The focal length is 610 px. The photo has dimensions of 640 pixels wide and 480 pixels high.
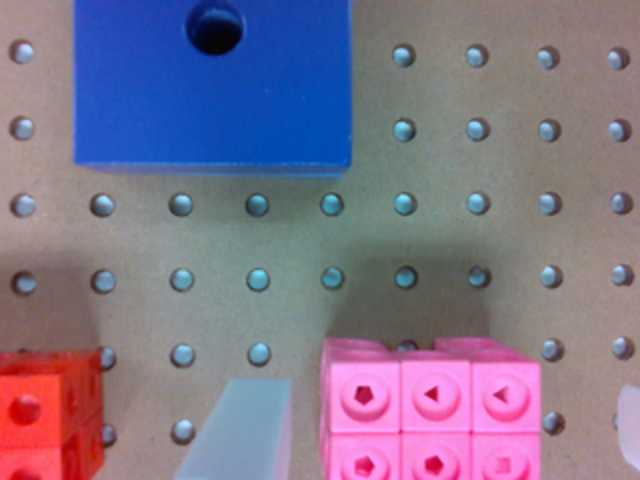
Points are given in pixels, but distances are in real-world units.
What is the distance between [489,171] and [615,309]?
66mm

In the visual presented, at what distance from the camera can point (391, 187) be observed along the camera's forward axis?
21.1cm

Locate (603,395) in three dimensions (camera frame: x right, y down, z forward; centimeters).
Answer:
(9.8, 5.4, 21.6)

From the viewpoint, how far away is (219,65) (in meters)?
0.18

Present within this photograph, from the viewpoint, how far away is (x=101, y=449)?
201 mm

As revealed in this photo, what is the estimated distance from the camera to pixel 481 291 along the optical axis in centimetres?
21.2

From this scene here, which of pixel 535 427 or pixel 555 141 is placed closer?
pixel 535 427

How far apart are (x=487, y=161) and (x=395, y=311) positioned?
61 millimetres

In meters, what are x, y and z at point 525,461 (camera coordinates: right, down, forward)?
(0.057, 0.062, 0.174)

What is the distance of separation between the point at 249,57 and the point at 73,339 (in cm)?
10.8

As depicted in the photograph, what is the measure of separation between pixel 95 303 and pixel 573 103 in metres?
0.18

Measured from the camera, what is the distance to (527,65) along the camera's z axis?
21.5 cm

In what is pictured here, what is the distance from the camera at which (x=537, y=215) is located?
21.4 centimetres

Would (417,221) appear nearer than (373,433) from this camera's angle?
No

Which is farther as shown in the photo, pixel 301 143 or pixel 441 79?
pixel 441 79

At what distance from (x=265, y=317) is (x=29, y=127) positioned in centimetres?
10.1

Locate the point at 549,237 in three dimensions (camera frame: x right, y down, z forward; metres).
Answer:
(0.079, -0.001, 0.214)

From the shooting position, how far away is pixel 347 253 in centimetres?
20.9

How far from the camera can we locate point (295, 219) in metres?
0.21

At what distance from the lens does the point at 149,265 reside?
205 mm

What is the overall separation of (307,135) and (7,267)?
0.357ft
